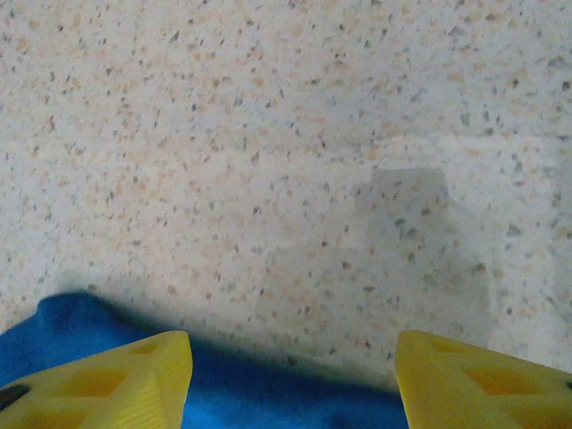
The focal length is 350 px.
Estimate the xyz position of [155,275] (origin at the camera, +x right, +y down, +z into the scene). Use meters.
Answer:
(-0.052, 0.023, 0.138)

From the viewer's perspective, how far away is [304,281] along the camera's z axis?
12.1 centimetres

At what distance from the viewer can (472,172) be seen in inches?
4.10

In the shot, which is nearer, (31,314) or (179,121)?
(179,121)

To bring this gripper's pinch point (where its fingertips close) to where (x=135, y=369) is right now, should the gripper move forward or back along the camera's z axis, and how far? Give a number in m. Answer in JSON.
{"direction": "back", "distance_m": 0.023}

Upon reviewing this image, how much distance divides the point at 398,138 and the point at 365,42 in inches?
1.28

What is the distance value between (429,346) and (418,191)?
0.048 m

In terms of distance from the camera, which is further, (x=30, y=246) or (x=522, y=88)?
(x=30, y=246)

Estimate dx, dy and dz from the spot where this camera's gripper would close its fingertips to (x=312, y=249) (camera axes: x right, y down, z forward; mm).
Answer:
(7, -24, 26)

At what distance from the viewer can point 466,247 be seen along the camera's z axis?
10.6 cm

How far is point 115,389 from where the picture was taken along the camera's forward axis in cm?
6.4

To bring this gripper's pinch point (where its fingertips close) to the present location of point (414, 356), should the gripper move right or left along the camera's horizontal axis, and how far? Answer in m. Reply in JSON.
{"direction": "right", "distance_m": 0.028}

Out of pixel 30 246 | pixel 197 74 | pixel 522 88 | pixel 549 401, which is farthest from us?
pixel 30 246

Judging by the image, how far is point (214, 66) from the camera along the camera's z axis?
12.6cm

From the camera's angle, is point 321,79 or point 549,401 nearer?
point 549,401

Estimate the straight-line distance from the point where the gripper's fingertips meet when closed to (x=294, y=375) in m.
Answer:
0.037

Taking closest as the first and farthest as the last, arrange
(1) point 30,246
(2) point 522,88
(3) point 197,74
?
(2) point 522,88 → (3) point 197,74 → (1) point 30,246

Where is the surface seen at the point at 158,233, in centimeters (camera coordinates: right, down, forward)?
(-5.0, 0.6, 13.7)

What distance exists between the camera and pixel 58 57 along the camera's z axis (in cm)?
14.6

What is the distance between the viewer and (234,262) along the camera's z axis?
0.128 m

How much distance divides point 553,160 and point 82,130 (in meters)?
0.169

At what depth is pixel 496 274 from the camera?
0.340ft

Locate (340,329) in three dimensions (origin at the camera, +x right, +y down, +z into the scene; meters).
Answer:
(0.018, 0.038, 0.118)

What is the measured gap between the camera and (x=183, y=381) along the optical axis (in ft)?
0.294

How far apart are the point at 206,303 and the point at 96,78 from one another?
10.2 centimetres

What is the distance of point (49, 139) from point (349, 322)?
0.145m

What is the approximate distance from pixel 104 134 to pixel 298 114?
82mm
